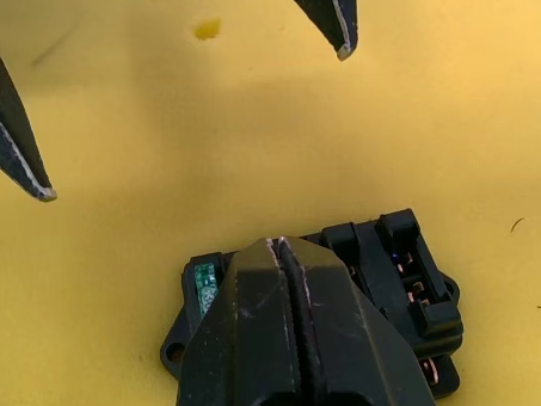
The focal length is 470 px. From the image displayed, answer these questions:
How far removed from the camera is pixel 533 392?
0.122m

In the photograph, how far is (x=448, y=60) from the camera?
18.3cm

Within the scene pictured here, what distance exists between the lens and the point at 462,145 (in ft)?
0.534

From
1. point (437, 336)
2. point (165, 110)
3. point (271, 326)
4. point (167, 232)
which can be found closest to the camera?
point (271, 326)

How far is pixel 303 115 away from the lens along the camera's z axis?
6.59 inches

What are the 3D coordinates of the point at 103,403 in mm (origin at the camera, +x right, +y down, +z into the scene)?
(-43, 52, 115)

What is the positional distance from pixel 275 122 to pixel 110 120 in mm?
58

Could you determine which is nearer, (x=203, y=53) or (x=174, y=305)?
(x=174, y=305)

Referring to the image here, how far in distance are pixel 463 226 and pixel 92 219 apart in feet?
0.376

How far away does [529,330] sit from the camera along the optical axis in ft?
0.428

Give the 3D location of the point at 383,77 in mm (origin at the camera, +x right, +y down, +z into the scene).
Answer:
(42, -47, 178)

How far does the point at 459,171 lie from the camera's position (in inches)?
6.18

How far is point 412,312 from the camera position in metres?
0.112

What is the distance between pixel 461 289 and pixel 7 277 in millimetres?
132

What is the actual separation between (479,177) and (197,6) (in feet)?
0.423

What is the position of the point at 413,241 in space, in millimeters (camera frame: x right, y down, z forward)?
(36, 10, 122)

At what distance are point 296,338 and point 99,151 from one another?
114mm

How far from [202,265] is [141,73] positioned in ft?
0.288

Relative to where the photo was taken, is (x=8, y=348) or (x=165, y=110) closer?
(x=8, y=348)

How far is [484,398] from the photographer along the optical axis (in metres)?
0.121

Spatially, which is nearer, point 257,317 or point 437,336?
point 257,317

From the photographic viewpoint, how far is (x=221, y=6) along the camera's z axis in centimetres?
19.5

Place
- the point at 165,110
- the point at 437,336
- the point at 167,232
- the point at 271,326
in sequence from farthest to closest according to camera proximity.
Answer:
the point at 165,110
the point at 167,232
the point at 437,336
the point at 271,326
